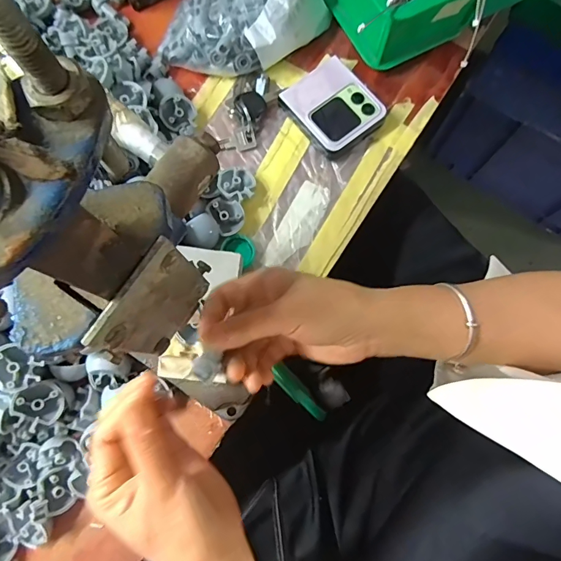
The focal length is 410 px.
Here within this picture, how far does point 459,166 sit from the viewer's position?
1180mm

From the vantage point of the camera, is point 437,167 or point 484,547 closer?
point 484,547

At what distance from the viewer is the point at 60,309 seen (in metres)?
0.160

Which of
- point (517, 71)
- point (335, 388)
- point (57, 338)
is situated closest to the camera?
point (57, 338)

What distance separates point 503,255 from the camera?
128.2cm

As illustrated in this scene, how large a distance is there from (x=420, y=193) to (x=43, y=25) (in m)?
0.454

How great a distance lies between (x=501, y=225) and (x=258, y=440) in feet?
3.542

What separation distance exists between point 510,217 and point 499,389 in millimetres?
1108

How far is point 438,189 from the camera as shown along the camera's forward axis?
126.2 cm

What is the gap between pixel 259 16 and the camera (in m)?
0.409

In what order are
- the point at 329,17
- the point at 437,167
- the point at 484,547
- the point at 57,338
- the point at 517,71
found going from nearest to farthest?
the point at 57,338 → the point at 484,547 → the point at 329,17 → the point at 517,71 → the point at 437,167

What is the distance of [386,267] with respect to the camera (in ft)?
1.609

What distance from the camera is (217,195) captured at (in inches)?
15.92

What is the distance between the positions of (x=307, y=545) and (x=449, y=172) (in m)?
1.085

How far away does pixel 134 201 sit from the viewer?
168mm

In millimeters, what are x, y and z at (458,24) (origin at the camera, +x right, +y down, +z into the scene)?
(193, -278, 449)

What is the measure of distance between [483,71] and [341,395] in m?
0.909

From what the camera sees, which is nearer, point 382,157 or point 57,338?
point 57,338

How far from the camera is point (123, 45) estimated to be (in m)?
0.446

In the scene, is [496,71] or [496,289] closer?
[496,289]

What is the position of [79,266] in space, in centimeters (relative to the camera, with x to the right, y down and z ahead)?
(-6.3, -0.5, 13.0)

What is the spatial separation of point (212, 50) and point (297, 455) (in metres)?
0.443

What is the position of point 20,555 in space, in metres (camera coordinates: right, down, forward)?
(-0.224, 0.236, 0.356)
